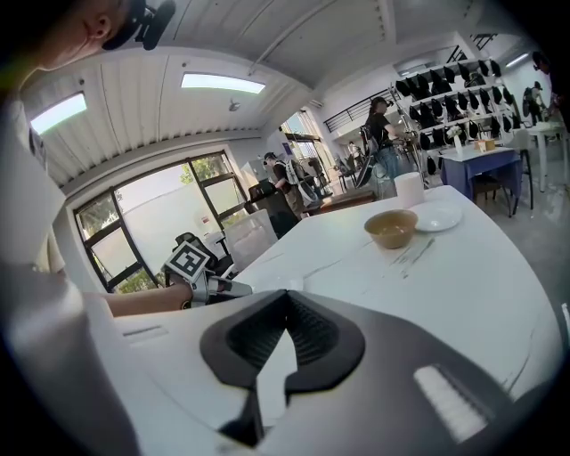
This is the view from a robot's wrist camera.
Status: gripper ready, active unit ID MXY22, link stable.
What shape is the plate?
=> Round and flat.
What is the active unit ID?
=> The active unit ID is MXY22.
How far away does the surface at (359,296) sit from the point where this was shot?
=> approximately 0.19 m
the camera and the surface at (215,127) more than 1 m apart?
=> yes
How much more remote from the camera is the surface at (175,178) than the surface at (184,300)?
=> approximately 2.07 m
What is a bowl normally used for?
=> Holding food or liquid.
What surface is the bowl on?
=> The bowl is on a white tabletop.
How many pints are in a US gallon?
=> Eight pints.
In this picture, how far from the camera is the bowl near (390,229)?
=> approximately 0.28 m
